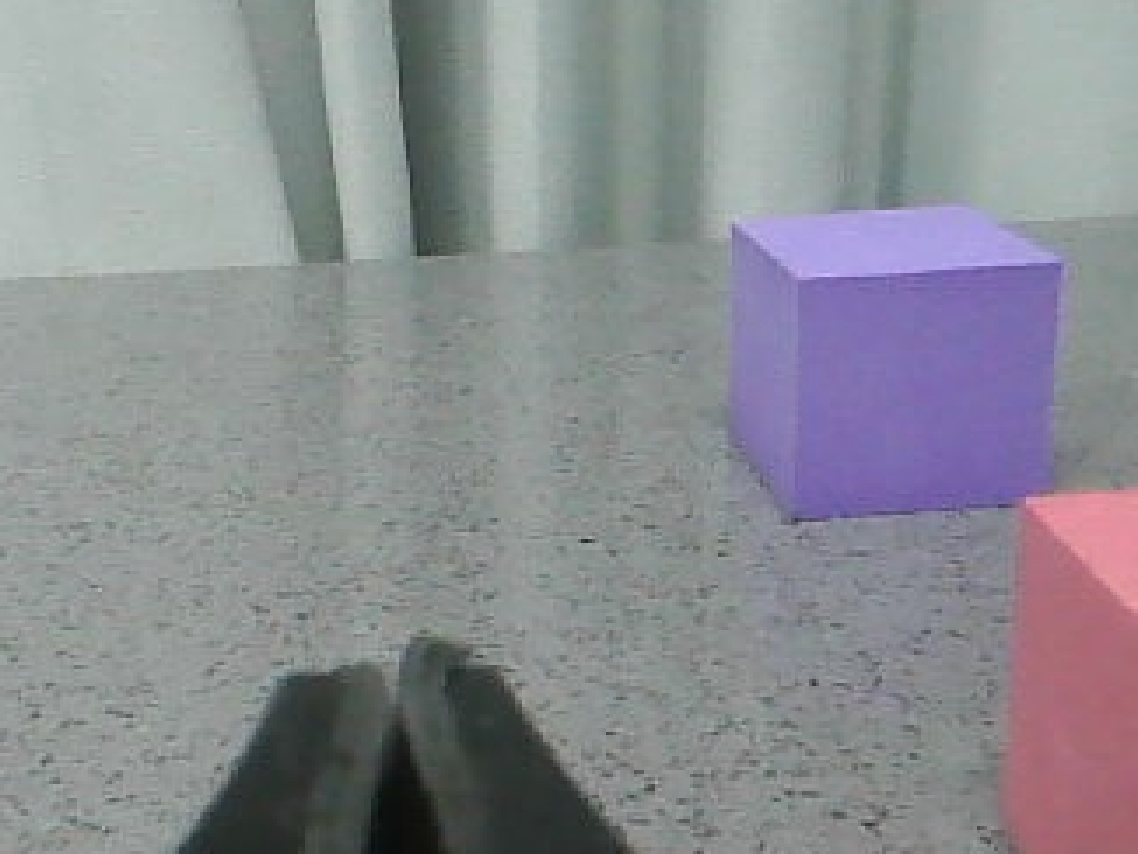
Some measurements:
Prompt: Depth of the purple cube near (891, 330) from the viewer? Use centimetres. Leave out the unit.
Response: 39.2

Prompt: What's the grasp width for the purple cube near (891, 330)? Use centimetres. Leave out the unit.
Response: 7.8

